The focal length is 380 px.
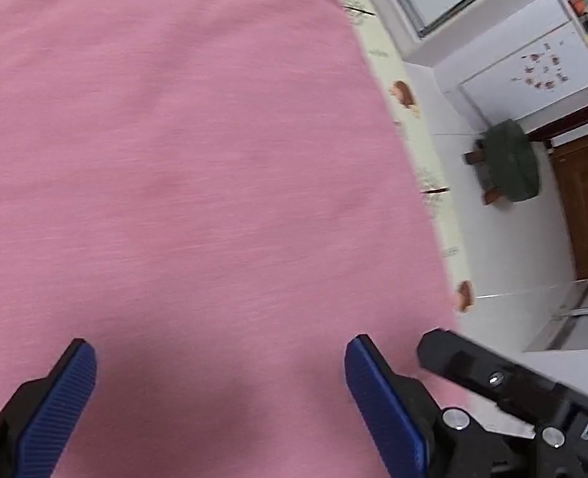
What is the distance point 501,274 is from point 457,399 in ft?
4.30

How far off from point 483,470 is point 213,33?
1.164ft

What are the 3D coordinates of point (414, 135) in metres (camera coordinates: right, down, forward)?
(0.437, -0.361, 1.276)

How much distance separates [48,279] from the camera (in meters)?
0.20

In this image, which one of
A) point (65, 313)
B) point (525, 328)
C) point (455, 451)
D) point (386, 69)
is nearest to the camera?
point (455, 451)

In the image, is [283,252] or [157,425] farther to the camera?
[283,252]

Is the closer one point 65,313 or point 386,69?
point 65,313

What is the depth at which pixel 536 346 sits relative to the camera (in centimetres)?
150.2

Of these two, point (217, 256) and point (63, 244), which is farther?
point (217, 256)

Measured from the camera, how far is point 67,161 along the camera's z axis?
0.22 m

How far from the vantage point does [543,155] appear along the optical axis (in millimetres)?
2095

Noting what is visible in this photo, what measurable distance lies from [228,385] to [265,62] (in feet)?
0.91

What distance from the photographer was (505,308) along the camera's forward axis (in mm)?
1455

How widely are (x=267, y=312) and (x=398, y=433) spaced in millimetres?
197

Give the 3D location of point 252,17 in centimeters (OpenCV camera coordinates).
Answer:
(-3.2, -22.1, 33.4)

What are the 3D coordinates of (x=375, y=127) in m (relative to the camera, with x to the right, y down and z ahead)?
(0.090, -0.117, 0.391)

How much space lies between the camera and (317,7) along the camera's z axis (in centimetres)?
39.5

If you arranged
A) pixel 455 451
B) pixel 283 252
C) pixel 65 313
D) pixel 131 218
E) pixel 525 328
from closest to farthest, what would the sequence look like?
pixel 455 451 < pixel 65 313 < pixel 131 218 < pixel 283 252 < pixel 525 328

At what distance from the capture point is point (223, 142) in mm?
285

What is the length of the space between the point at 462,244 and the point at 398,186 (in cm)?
105.4

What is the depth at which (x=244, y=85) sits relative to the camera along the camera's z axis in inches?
12.19

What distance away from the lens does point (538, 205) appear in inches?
73.43

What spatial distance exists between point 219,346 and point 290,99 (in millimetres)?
222
